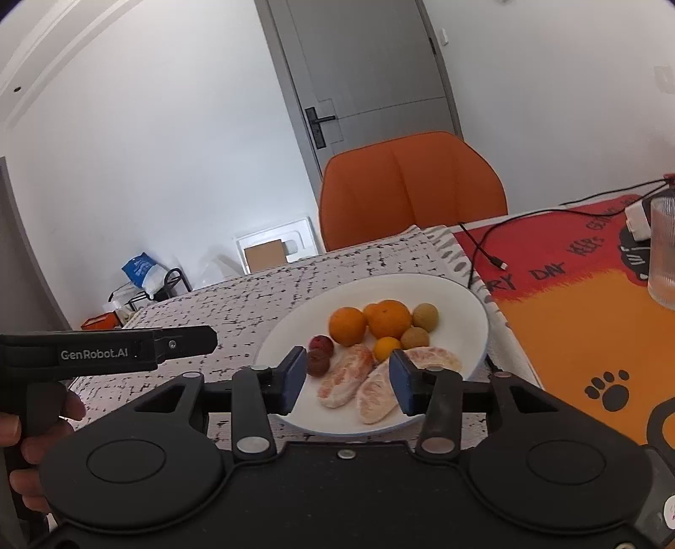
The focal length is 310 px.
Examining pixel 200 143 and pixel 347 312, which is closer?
pixel 347 312

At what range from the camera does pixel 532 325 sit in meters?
0.267

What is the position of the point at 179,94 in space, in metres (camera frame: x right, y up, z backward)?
(-0.984, 1.079, -1.422)

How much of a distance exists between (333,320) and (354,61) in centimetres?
160.8

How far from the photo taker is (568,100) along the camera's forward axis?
59.5cm

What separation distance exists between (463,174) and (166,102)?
1.732 meters

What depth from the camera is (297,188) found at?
169.7 centimetres

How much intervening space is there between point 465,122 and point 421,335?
1.566m

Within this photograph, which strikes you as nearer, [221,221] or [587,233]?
[587,233]

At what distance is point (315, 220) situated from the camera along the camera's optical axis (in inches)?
69.87

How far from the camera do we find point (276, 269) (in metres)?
0.572

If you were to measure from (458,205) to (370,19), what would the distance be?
1.319 m

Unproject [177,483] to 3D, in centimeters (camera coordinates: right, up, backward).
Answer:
(-2.9, -3.6, -4.0)

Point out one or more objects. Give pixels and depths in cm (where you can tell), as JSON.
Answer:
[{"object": "round white ceramic plate", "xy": [472, 312], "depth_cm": 25.4}, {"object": "red-and-orange mat", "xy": [569, 312], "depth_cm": 26.1}, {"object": "small yellow-orange kumquat", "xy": [386, 349]}]

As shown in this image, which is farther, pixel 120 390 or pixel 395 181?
pixel 395 181

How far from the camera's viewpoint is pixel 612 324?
0.221 meters

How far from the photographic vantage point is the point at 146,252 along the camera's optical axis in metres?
1.850

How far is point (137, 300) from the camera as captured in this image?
1.836 m
